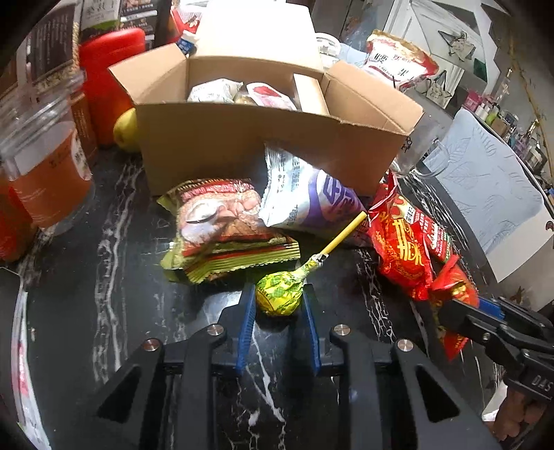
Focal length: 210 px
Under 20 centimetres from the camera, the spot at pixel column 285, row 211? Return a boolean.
true
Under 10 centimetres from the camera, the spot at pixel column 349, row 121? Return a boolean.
false
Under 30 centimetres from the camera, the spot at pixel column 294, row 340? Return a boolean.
true
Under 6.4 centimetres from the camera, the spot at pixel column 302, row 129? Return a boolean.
false
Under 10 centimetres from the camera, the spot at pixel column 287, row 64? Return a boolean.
false
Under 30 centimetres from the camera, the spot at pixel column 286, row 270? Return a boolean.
true
